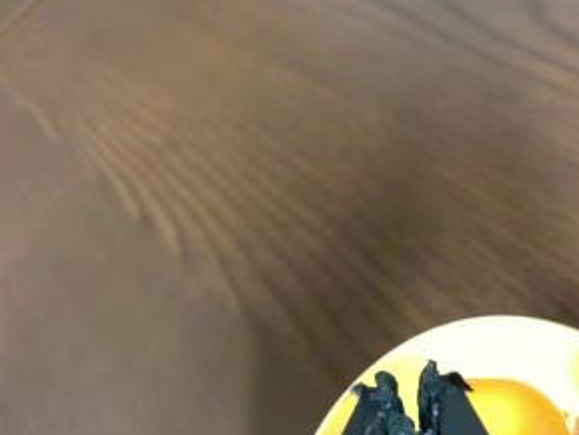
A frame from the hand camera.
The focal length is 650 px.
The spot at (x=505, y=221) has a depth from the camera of 11.5 inches.
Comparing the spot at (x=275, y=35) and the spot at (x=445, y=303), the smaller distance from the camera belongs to the spot at (x=445, y=303).
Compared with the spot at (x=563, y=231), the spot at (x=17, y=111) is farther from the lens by 15.2 inches.
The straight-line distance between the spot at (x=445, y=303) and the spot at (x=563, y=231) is 2.4 inches.
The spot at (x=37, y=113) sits 24.9 inches from the camera.
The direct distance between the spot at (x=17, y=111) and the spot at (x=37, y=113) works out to 1.5 inches.
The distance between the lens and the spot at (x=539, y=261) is 10.7 inches.
